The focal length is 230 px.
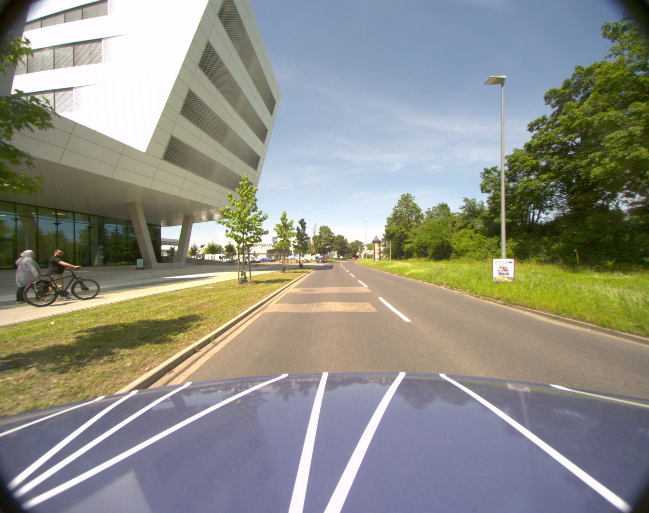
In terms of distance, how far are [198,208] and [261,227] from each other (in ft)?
63.7

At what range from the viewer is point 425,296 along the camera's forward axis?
27.8 feet

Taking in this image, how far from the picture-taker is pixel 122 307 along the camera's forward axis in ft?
23.2

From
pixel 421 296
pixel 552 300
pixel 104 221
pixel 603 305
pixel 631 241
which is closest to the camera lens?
pixel 603 305

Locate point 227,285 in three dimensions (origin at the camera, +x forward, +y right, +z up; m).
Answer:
(12.61, -5.41, -1.45)

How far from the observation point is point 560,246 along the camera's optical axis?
19299 mm

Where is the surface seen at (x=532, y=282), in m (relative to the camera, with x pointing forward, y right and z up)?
(7.69, 6.98, -0.80)

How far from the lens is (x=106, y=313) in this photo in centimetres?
630

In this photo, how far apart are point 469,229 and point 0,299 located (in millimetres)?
45182

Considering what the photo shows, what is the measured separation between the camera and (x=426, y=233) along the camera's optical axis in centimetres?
4021

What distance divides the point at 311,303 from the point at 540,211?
110 feet

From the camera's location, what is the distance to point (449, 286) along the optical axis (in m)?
10.6

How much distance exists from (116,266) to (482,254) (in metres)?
43.1

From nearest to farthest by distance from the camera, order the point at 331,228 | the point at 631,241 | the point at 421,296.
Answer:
the point at 421,296, the point at 631,241, the point at 331,228

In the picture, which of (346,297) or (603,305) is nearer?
(603,305)

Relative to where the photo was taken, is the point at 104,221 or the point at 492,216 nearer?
the point at 492,216

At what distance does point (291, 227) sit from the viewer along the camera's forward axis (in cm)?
2038

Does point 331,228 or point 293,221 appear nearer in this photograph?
point 293,221

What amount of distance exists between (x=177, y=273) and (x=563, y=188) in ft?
115

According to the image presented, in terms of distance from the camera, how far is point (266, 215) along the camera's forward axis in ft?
39.9

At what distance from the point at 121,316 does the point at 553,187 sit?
109 feet

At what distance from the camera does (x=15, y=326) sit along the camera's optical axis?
212 inches

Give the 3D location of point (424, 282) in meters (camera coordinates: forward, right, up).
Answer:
(12.98, 5.64, -1.35)
